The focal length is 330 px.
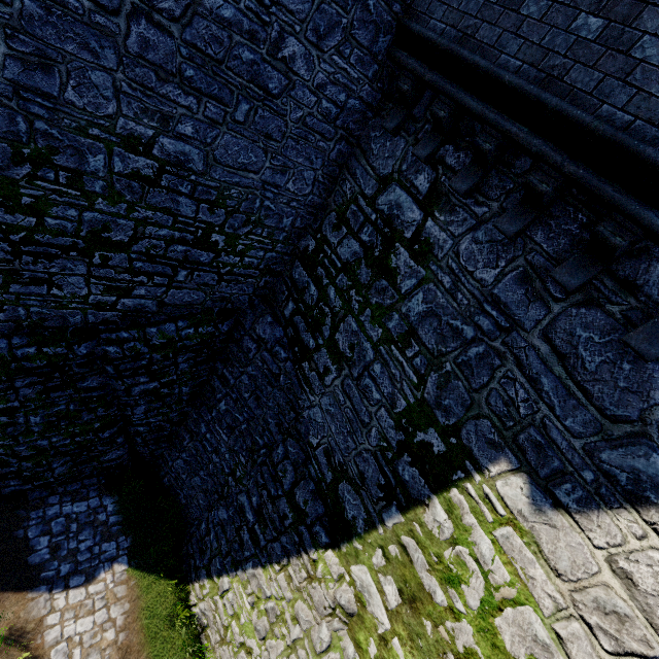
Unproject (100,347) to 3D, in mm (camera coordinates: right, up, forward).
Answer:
(-5128, -403, 7375)

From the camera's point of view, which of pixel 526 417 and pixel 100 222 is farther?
pixel 100 222

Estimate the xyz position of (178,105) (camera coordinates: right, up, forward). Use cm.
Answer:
(-225, 334, 491)

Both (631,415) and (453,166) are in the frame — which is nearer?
(631,415)

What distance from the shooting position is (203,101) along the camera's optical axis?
500 centimetres

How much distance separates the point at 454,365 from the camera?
16.3 ft

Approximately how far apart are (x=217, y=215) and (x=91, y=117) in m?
2.35

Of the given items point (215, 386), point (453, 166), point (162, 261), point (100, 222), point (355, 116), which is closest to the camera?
point (453, 166)

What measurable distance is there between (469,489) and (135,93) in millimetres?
7335

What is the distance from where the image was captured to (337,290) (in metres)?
6.96

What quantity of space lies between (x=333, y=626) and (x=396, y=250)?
7.43m

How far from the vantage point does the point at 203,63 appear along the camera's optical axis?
183 inches

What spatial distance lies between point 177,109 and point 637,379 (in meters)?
6.88

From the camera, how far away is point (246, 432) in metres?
8.85

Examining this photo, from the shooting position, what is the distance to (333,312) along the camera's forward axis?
23.1 ft

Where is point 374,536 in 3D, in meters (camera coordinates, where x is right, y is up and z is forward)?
(0.82, -3.81, 6.05)

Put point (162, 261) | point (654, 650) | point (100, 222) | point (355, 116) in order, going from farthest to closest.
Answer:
1. point (162, 261)
2. point (355, 116)
3. point (100, 222)
4. point (654, 650)

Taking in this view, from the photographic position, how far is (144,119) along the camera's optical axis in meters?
4.87

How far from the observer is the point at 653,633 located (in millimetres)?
3334

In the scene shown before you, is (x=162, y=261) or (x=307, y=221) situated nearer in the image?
(x=162, y=261)

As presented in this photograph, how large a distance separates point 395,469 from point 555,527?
236cm

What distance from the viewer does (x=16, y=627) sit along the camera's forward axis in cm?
742

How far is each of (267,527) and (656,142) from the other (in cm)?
930
